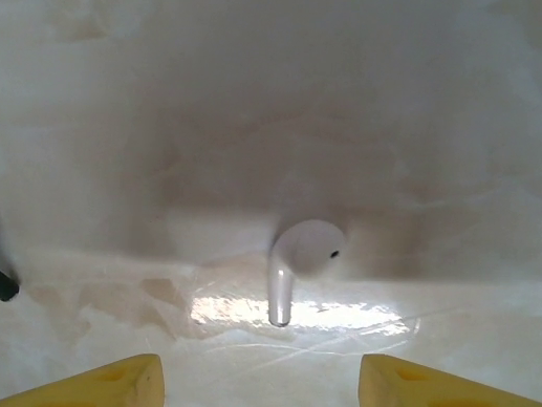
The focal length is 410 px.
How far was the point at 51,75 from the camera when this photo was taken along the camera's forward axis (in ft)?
0.332

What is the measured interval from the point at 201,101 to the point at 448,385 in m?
0.080

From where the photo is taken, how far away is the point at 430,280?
112mm

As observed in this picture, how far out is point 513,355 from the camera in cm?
11.7

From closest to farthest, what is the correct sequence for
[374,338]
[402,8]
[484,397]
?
1. [484,397]
2. [402,8]
3. [374,338]

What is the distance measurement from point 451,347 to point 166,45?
11.1 centimetres

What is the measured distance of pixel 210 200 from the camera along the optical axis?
0.109 meters

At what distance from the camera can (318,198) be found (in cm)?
10.7

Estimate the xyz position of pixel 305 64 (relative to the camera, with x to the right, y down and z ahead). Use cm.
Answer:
(0.8, -3.2, 9.7)

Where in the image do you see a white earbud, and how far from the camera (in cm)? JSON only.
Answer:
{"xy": [298, 264], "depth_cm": 11.3}

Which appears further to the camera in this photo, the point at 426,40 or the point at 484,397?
the point at 426,40

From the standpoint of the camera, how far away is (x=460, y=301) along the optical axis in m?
0.113

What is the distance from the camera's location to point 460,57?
0.310 feet

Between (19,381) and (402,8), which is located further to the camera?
(19,381)

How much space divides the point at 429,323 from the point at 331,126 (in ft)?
0.203

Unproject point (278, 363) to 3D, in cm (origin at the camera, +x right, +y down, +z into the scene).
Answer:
(0.2, 4.8, 12.3)

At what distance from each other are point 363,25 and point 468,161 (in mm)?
41

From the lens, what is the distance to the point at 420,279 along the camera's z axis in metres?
0.112
